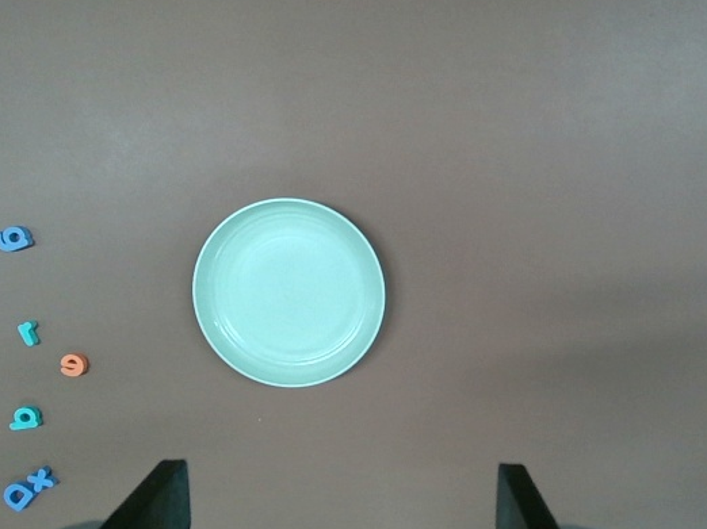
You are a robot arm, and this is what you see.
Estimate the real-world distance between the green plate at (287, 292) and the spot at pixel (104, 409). The green plate at (287, 292) and the spot at pixel (104, 409) sit about 10.0 inches from each other.
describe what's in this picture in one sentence a round mint green plate sits on a plain brownish-grey surface, with a few small colorful letters along the left side and two dark gripper fingers at the bottom edge.
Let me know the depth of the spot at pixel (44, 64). In this image, the depth of the spot at pixel (44, 64) is roughly 21.8 inches.
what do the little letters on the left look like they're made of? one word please plastic
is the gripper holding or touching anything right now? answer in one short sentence no, the gripper is open and isn't holding anything.
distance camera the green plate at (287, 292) The depth of the green plate at (287, 292) is 22.2 inches.
